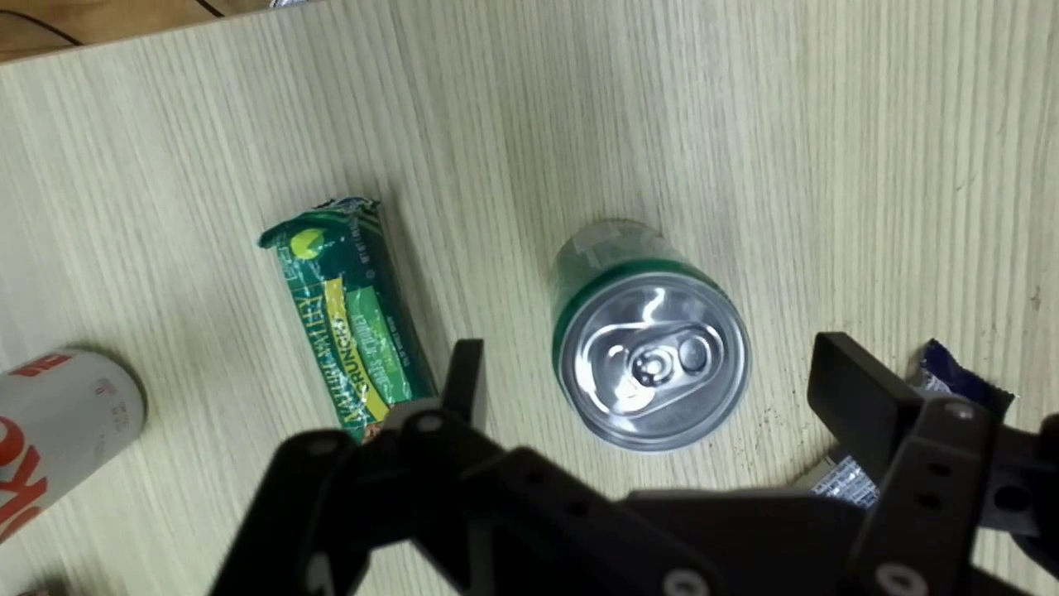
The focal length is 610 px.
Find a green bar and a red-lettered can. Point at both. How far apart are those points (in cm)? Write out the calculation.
Green bar: pixel (352, 323), depth ~ 25.1 cm
Red-lettered can: pixel (65, 438), depth ~ 24.0 cm
Offset across the image ~ 11.9 cm
Depth offset = 25.1 - 24.0 = 1.1 cm
Distance = sqrt(offset across the image**2 + depth offset**2) = sqrt(11.9**2 + 1.1**2) = 12.0 cm
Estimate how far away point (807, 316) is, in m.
0.270
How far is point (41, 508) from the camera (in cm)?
23.5
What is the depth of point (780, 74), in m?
0.244
